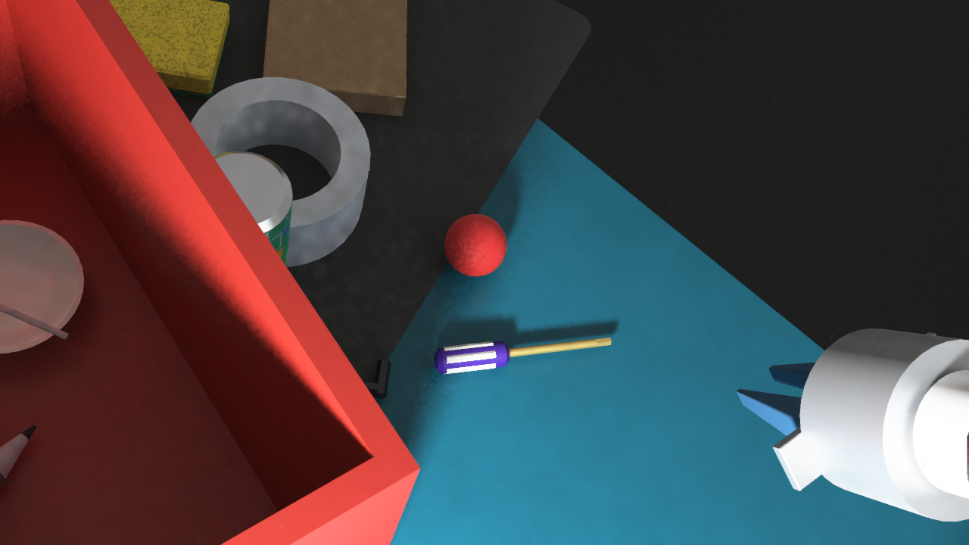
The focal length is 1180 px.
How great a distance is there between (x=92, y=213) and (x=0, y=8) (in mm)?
131

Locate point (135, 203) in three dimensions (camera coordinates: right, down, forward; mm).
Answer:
(-185, -37, 624)

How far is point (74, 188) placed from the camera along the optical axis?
73.8 centimetres

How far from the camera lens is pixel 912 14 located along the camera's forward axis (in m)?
2.061

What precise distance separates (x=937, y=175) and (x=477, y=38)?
125.4 cm

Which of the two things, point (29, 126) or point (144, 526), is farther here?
point (29, 126)

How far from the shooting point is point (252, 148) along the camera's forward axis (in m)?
0.782

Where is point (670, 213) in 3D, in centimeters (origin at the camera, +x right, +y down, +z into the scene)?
(27.5, -8.8, 174.9)

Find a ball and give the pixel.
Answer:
(475,245)

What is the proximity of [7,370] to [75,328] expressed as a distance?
0.144 ft

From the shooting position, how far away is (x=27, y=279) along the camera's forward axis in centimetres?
69.8

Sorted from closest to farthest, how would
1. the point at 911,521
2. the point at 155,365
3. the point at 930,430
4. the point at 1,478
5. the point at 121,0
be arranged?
the point at 930,430, the point at 1,478, the point at 155,365, the point at 911,521, the point at 121,0

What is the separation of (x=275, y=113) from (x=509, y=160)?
16.5cm

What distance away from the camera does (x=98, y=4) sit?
1.778ft

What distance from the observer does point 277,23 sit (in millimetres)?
809

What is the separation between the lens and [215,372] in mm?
640

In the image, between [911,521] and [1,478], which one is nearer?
[1,478]

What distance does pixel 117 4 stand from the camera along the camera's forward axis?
2.588ft
